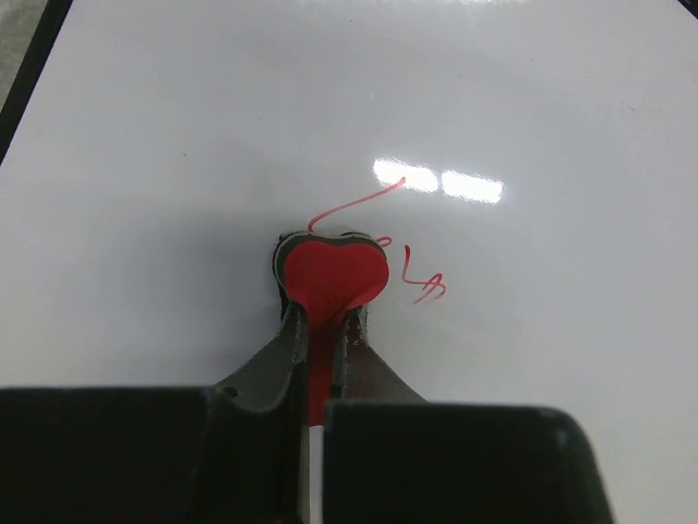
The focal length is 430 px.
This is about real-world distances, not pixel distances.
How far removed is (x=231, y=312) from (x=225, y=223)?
0.132 ft

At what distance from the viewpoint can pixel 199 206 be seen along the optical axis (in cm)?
17.2

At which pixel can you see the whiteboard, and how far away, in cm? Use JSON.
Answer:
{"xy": [491, 88], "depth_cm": 15.8}

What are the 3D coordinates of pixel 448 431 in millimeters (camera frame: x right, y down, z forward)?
(8, 13, 33)

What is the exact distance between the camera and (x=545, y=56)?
15.4cm

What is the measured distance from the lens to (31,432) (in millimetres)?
33

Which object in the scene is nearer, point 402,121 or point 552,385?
point 402,121

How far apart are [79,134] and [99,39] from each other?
3.6cm

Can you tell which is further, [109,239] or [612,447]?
[612,447]

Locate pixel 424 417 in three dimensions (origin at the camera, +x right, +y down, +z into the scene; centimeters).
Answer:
(0.6, 1.2, 3.4)

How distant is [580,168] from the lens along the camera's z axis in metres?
0.165

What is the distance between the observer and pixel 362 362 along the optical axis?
9.4 centimetres

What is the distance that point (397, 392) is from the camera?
0.257 ft

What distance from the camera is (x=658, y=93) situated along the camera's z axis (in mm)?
158

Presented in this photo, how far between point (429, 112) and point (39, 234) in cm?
16.6

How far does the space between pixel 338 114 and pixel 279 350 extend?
98 mm

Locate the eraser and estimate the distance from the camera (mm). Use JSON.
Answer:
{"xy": [333, 274], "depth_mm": 133}

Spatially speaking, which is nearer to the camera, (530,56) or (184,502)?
(184,502)

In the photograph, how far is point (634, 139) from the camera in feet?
0.531
